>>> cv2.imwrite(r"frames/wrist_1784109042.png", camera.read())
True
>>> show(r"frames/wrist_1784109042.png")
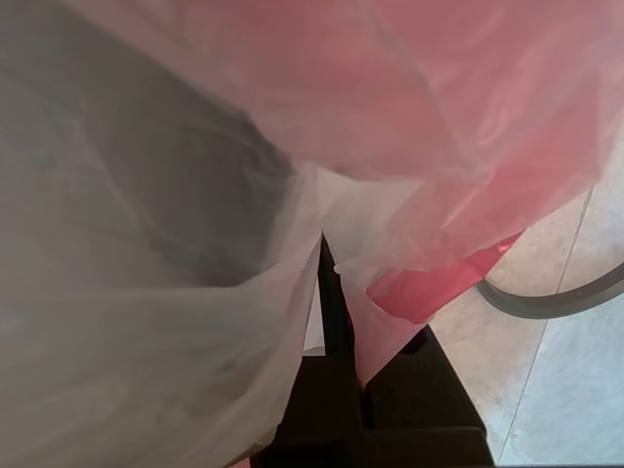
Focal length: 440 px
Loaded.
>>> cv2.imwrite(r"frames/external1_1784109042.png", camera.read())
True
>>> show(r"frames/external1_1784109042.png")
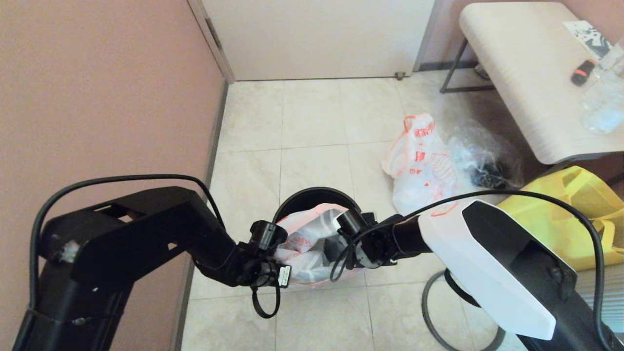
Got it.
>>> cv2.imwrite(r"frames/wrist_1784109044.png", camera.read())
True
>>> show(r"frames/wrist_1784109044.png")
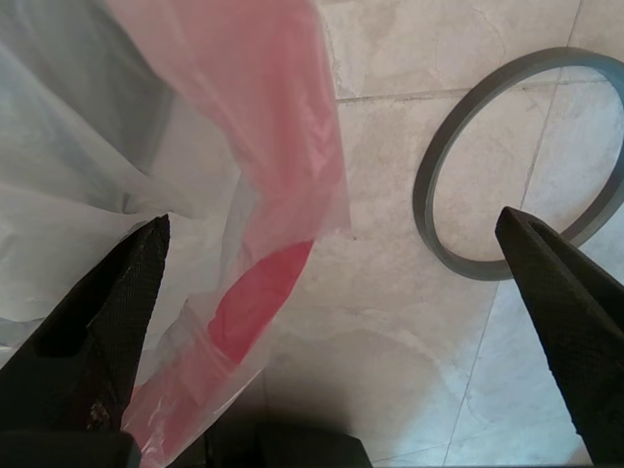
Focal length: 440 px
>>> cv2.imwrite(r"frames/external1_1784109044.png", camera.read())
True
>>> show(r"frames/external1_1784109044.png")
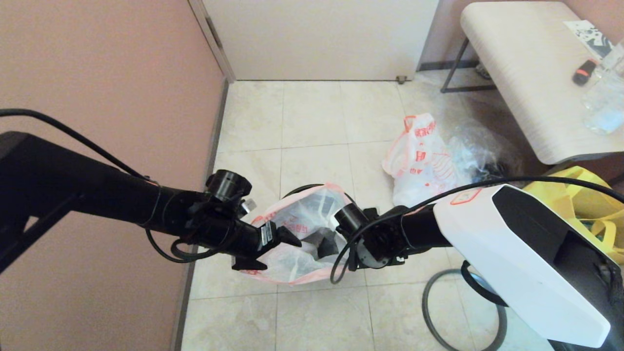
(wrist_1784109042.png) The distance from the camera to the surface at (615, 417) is 27 inches.
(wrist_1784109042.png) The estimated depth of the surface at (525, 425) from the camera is 25 inches.
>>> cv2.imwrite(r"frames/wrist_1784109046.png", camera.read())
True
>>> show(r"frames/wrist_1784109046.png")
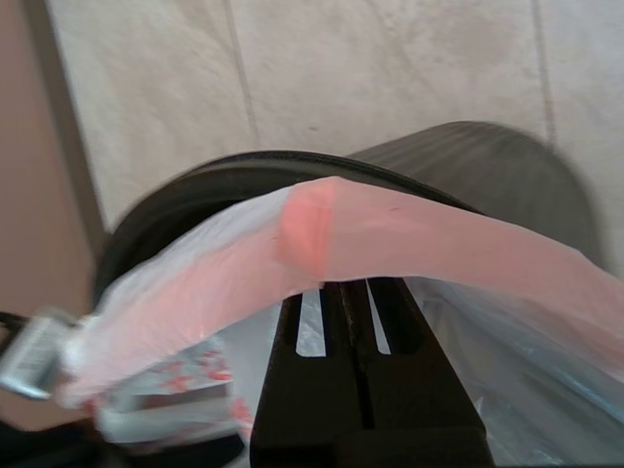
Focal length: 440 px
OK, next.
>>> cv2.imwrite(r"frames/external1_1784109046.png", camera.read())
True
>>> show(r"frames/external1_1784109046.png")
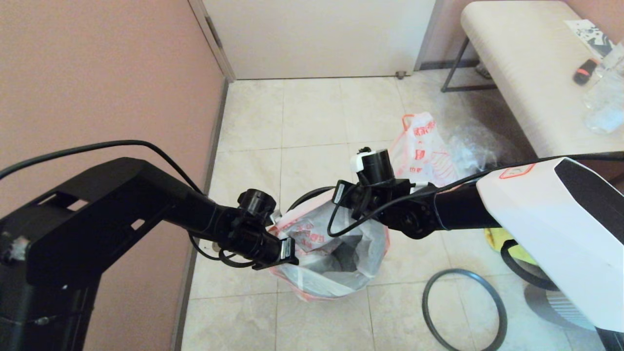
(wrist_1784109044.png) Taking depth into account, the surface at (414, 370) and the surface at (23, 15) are 23 inches apart.
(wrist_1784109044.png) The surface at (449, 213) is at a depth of 19 inches.
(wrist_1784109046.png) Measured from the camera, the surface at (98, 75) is 26 inches away.
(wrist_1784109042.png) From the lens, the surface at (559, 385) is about 24 inches away.
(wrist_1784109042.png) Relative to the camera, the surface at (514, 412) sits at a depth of 24 inches.
